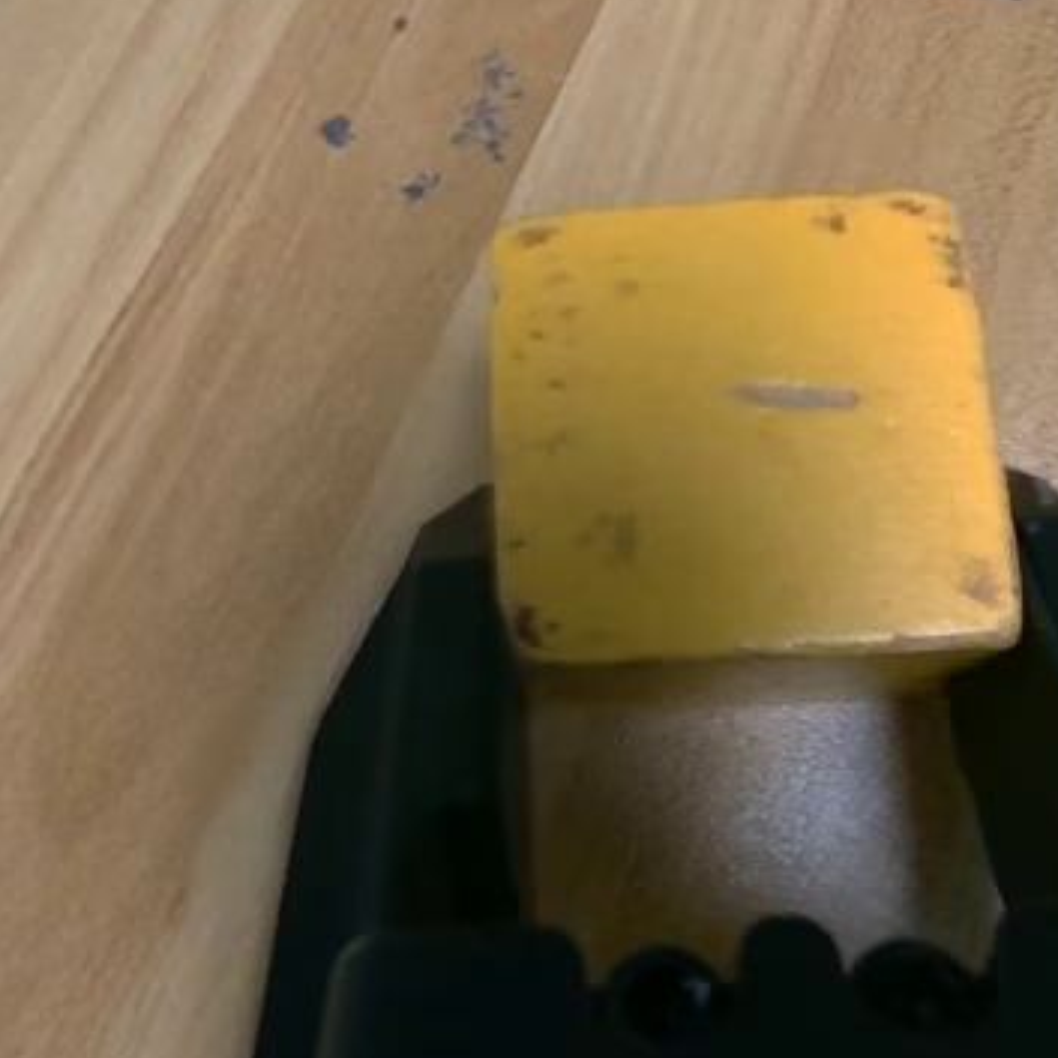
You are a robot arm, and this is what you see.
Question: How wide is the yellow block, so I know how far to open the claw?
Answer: approximately 1.6 inches

